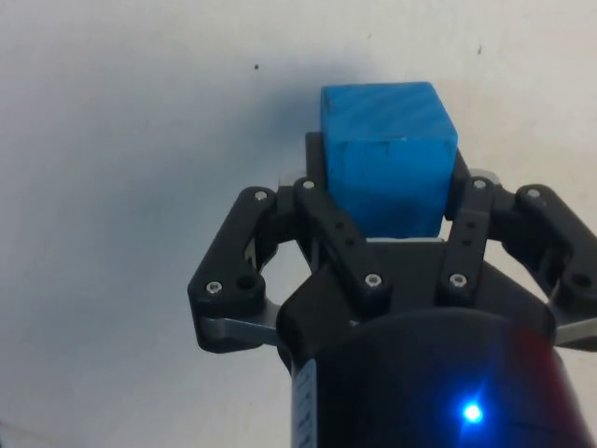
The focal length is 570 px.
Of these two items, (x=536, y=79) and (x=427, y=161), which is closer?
(x=427, y=161)

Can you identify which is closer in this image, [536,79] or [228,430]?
[536,79]

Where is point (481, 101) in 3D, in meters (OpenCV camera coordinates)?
(0.101, -0.074, 0.319)

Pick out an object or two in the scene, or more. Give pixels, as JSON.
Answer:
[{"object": "large blue block", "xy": [389, 155]}]

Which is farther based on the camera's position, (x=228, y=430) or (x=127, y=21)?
(x=228, y=430)

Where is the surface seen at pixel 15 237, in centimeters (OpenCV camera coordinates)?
(-18.3, 0.2, 36.8)

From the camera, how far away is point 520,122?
327 millimetres

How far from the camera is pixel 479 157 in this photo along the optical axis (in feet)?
1.117

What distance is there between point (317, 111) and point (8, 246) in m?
0.220

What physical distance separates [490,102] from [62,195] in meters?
0.258

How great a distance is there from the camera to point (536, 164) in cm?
34.5

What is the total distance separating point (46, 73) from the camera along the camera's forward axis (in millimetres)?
303

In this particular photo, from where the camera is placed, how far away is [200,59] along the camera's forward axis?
300 mm

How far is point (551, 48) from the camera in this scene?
30.1cm

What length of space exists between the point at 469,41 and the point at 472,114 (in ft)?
0.138

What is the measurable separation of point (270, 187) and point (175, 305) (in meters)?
0.123

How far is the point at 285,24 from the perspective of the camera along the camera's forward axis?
29.0 centimetres

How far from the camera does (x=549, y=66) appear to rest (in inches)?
12.10
